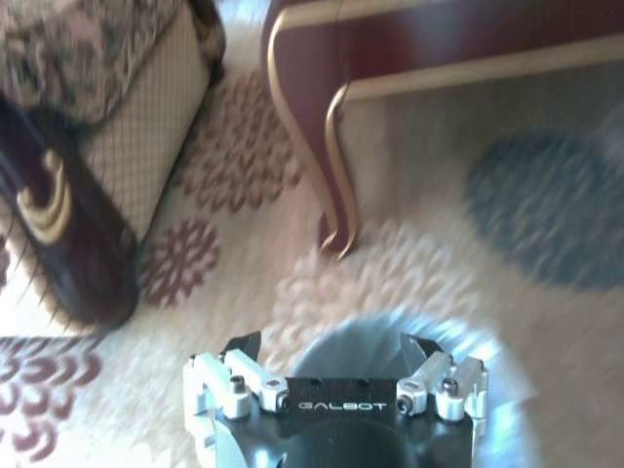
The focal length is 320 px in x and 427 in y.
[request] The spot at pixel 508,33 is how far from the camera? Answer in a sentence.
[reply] From the lens, the spot at pixel 508,33 is about 41.2 cm away.
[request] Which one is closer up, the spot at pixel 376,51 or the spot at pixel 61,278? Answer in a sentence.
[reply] Between the spot at pixel 376,51 and the spot at pixel 61,278, the lens is nearest to the spot at pixel 376,51.
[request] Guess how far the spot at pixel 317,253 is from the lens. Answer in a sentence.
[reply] The camera's distance to the spot at pixel 317,253 comes out to 71.3 cm.
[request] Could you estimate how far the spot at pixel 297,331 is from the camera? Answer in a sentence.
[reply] The camera is separated from the spot at pixel 297,331 by 62.1 cm.
